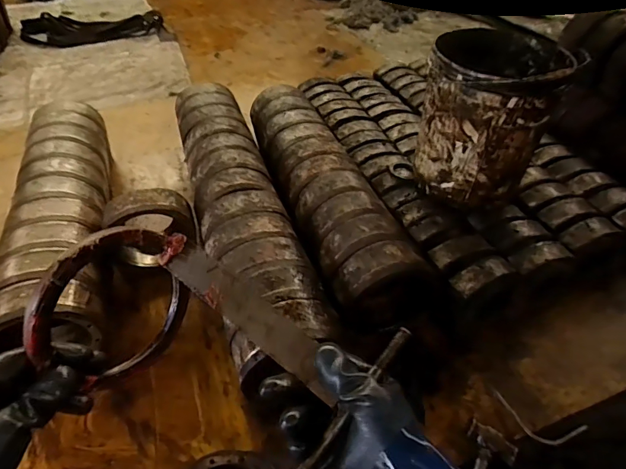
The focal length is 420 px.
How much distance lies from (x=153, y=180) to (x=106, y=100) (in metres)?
0.71

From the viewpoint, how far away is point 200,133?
1258 mm

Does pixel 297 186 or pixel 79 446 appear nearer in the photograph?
pixel 79 446

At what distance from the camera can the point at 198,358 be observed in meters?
0.99

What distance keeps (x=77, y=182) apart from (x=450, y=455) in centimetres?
109.6

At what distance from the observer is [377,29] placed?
2397mm

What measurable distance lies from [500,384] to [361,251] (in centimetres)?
44.2

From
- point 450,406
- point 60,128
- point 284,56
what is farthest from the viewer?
point 284,56

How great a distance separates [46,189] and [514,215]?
3.845 feet

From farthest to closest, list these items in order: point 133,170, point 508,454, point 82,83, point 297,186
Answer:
point 82,83, point 133,170, point 297,186, point 508,454

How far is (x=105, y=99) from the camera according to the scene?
1.90 meters

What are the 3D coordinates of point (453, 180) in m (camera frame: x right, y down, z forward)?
(0.338, -0.130, 1.008)

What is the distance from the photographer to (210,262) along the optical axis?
411 millimetres

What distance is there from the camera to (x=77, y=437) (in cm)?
85.6

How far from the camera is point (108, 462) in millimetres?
825

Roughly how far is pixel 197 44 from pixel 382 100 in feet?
4.48

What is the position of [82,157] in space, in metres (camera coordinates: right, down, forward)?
(-0.666, -0.223, 1.211)

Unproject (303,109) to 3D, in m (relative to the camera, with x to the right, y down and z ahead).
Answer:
(-0.029, -0.398, 1.335)

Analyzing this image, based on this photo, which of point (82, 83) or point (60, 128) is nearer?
point (60, 128)

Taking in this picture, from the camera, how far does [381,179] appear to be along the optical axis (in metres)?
1.18

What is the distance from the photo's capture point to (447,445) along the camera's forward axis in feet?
2.79

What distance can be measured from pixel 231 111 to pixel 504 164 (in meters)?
0.85

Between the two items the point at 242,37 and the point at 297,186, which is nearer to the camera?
the point at 297,186
